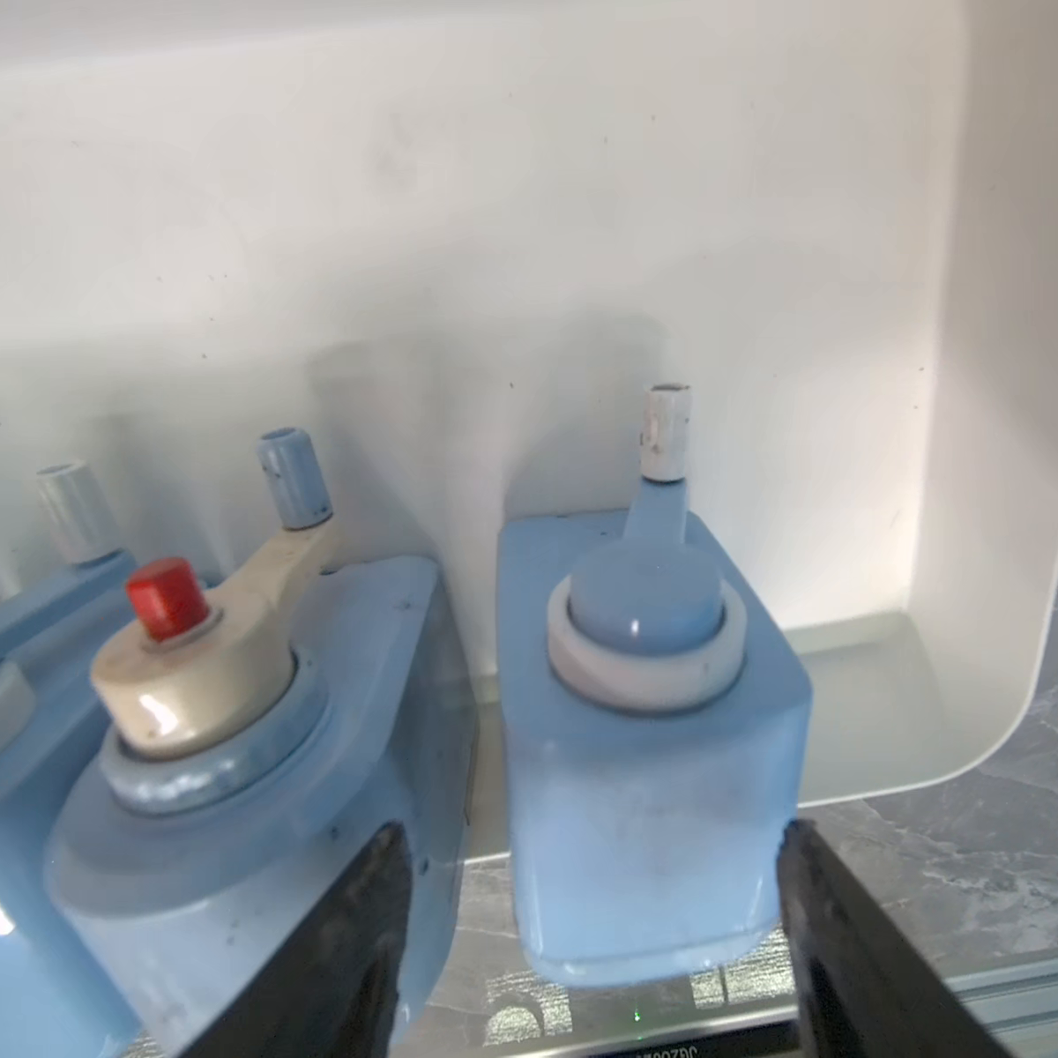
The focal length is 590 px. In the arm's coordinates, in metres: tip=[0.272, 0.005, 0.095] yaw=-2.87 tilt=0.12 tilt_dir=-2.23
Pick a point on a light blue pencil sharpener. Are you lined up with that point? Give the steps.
Light blue pencil sharpener: pixel (658, 696)
Where the gripper would land: (598, 835)
Gap right in the picture ≈ 0.010 m
Gap up in the picture ≈ 0.023 m
Picture right, in the arm's axes = (cos(yaw), sin(yaw)) = (cos(-2.87), sin(-2.87)) = (-0.963, -0.268)
Picture up, in the arm's axes = (-sin(yaw), cos(yaw)) = (0.268, -0.963)
Move = gap right × picture right + gap up × picture up = 0.010 × (-0.963, -0.268) + 0.023 × (0.268, -0.963) = (-0.003, -0.025) m
Goal = tip + move = (0.272, 0.005) + (-0.003, -0.025) = (0.269, -0.020) m
Distance to move = √((-0.003)² + (-0.025)²) = 0.025 m
Lined up (within 0.02 m)? 0.025 ≥ 0.02, so no
